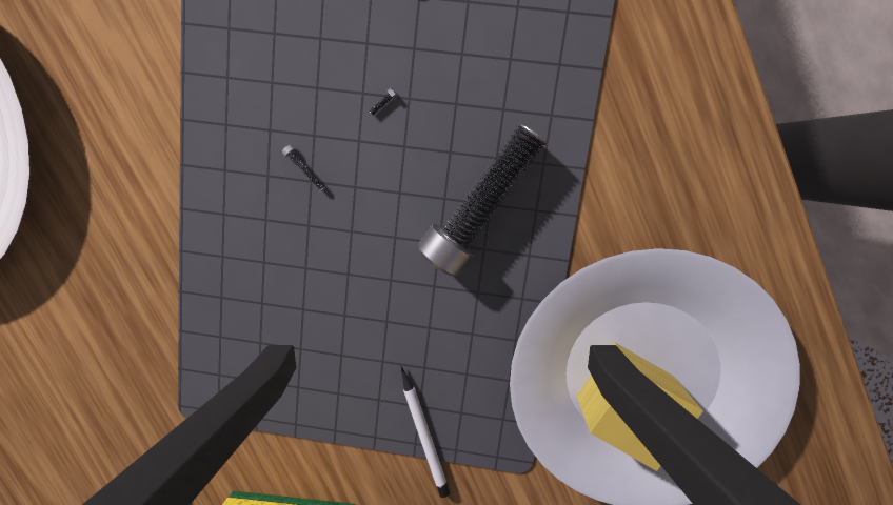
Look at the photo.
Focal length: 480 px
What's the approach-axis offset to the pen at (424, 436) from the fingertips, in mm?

110mm

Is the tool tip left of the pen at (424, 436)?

No

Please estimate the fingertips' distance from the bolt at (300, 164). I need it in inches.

6.9in

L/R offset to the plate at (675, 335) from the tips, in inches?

Right by 5.6in

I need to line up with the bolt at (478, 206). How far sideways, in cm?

Right by 2.1cm

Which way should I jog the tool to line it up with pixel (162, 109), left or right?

Left

